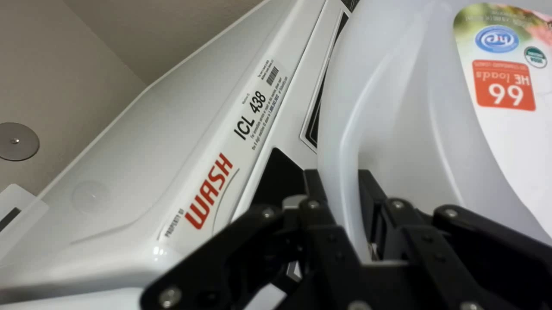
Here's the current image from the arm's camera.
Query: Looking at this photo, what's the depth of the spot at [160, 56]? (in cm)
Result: 99.6 cm
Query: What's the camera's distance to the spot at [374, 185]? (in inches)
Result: 5.8 in
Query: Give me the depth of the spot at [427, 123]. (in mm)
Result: 186 mm
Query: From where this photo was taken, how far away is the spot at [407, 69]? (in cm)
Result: 18.3 cm
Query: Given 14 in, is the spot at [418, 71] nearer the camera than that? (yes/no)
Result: yes
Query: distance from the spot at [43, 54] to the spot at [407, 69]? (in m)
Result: 1.012 m
